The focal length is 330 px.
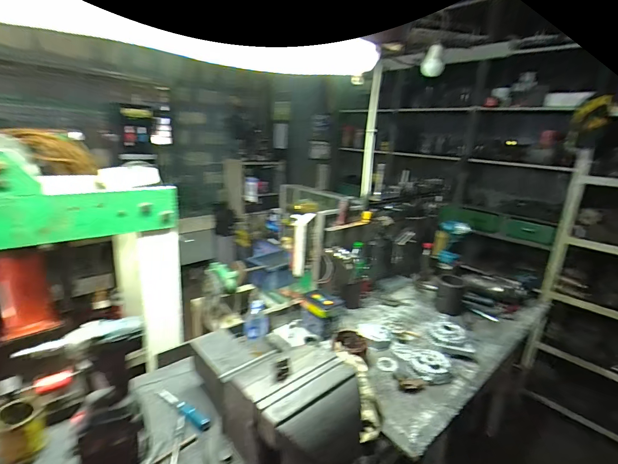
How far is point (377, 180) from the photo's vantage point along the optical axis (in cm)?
142.4

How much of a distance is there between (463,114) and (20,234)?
262.4 centimetres

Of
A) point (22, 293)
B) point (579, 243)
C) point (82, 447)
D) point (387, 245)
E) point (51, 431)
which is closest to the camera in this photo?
point (82, 447)

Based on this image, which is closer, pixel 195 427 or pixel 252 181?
pixel 195 427

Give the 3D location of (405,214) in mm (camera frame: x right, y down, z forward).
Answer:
(453, -80, 1533)

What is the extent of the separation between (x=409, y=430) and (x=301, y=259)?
1.751 feet

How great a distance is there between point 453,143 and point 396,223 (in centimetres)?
148.0

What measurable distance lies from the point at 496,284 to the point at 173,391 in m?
1.397

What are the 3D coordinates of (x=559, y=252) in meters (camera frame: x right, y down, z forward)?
(1.532, 0.126, 2.009)

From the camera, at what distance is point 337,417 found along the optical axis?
565 millimetres

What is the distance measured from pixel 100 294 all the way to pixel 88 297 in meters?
0.044

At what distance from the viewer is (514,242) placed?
7.502 feet

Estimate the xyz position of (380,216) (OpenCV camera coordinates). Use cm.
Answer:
(29.8, -6.4, 137.6)

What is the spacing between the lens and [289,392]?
57.3cm

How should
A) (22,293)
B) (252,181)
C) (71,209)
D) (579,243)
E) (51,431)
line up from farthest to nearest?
(252,181), (579,243), (22,293), (71,209), (51,431)

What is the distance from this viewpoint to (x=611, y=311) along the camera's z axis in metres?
1.822

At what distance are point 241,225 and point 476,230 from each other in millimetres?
1858

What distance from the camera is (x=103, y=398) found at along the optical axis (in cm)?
65.9

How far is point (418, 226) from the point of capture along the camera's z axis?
165.8cm

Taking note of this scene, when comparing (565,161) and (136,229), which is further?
(565,161)

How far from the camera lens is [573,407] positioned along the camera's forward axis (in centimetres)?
203.0

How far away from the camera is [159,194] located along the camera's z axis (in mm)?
974

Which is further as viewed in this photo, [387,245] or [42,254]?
[387,245]
